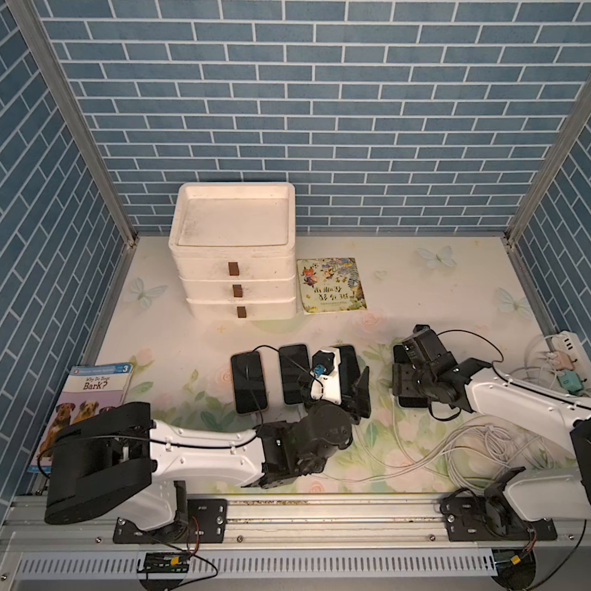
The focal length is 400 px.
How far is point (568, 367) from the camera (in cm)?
94.5
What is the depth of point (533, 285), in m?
1.18
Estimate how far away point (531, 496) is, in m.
0.59
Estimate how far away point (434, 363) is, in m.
0.71
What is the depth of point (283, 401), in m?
0.90
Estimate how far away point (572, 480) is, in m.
0.52
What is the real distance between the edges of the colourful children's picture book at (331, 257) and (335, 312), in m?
0.18
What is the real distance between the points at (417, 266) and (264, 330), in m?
0.48
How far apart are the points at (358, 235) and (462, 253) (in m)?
0.31
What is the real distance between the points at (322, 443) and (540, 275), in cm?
90.0
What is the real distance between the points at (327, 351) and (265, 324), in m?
0.39
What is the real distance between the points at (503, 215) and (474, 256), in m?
0.16
